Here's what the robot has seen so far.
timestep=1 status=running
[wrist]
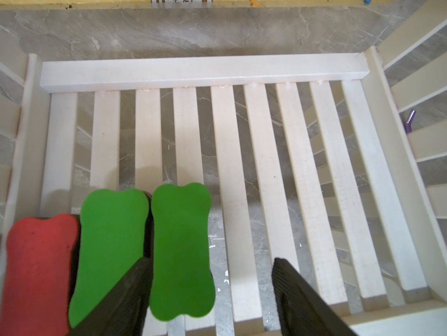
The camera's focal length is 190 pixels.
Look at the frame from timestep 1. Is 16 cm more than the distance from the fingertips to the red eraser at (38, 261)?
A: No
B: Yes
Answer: B
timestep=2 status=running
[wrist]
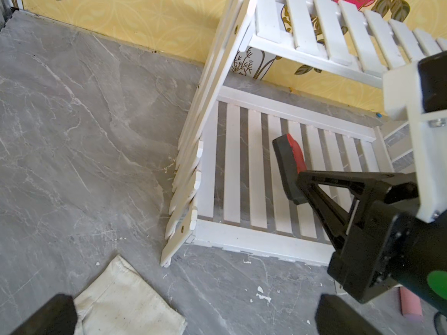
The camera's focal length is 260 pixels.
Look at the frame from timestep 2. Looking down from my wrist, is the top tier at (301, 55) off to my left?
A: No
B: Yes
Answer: A
